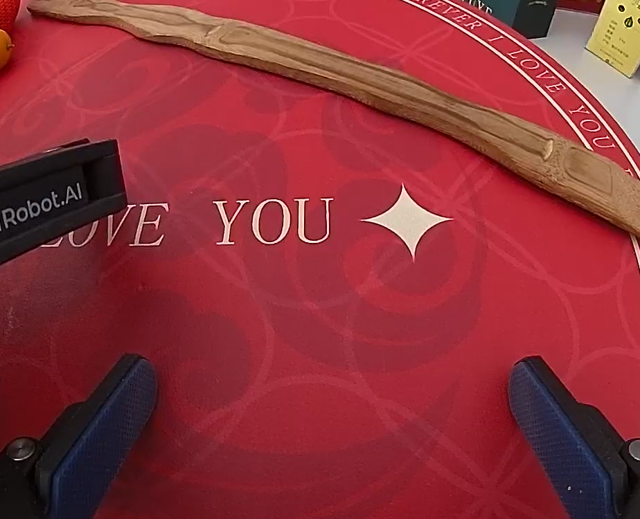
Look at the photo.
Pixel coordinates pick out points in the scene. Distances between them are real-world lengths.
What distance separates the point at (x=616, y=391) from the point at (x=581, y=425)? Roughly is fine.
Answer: 5 cm.
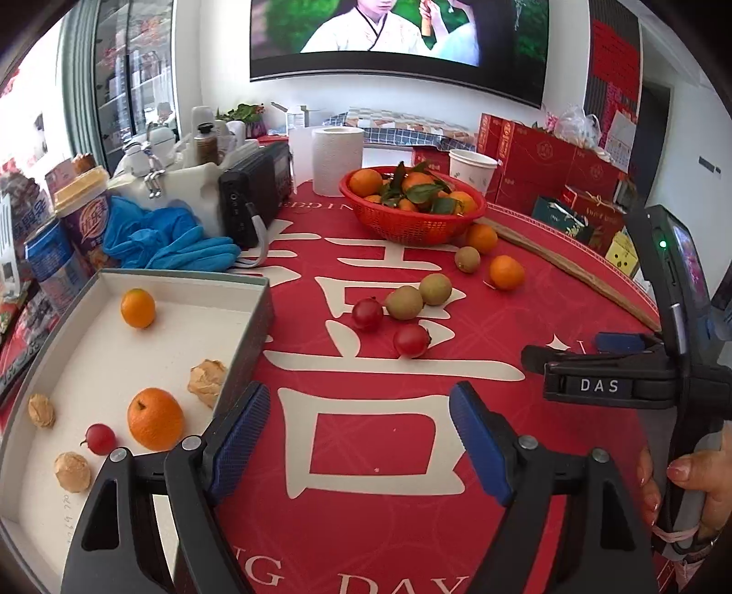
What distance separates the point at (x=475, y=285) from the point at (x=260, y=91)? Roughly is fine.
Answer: 194 cm.
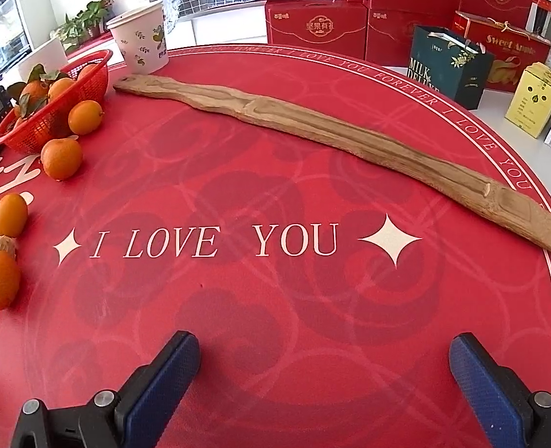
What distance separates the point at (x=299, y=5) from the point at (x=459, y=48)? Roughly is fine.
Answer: 67 cm.
